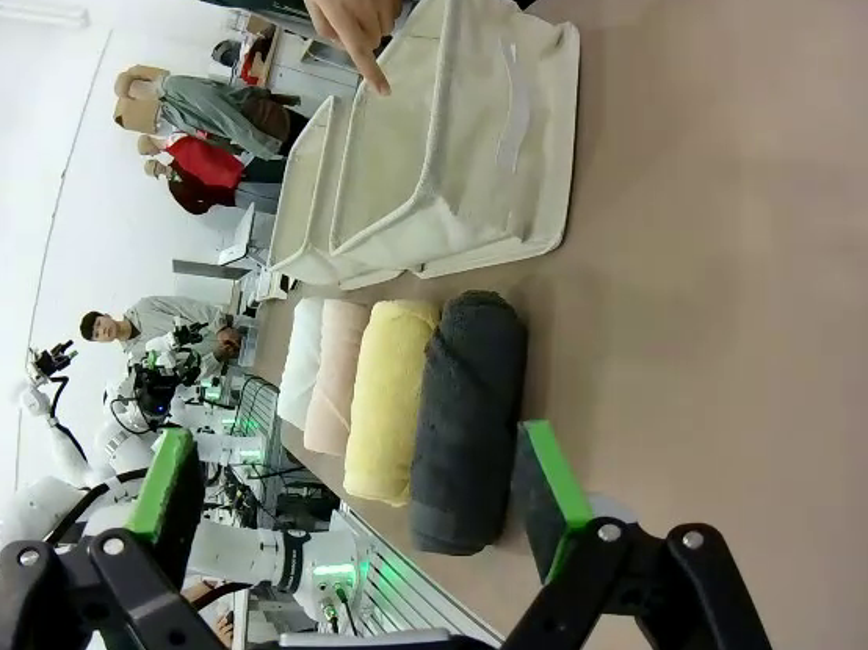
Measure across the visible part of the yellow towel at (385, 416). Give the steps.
True size ≈ 20.7 cm
Endpoints: (371, 498), (405, 300)
Size in the image = √((405 − 371)² + (498 − 300)²) = 201 px
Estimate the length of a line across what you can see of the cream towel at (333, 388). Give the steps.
True size ≈ 20.4 cm
Endpoints: (323, 451), (348, 303)
Size in the image = √((348 − 323)² + (451 − 303)²) = 150 px
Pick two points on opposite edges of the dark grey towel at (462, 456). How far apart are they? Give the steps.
True size ≈ 20.7 cm
Endpoints: (450, 552), (485, 292)
Size in the image = √((485 − 450)² + (552 − 292)²) = 262 px
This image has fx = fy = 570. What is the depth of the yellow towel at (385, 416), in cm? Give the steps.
Depth = focal length × true size ÷ size in the image = 570 × 20.7 ÷ 201 = 58.7 cm
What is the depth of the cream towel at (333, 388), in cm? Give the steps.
Depth = focal length × true size ÷ size in the image = 570 × 20.4 ÷ 150 = 77.5 cm
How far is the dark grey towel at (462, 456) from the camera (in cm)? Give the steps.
Depth = focal length × true size ÷ size in the image = 570 × 20.7 ÷ 262 = 45.0 cm
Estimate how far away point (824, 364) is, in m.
0.210
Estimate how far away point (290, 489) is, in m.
2.165
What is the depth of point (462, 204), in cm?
40.8
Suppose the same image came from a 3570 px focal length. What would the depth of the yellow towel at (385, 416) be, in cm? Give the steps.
Depth = focal length × true size ÷ size in the image = 3570 × 20.7 ÷ 201 = 367.7 cm
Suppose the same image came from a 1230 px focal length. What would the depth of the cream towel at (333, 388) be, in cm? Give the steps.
Depth = focal length × true size ÷ size in the image = 1230 × 20.4 ÷ 150 = 167.3 cm
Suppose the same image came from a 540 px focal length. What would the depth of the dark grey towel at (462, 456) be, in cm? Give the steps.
Depth = focal length × true size ÷ size in the image = 540 × 20.7 ÷ 262 = 42.7 cm
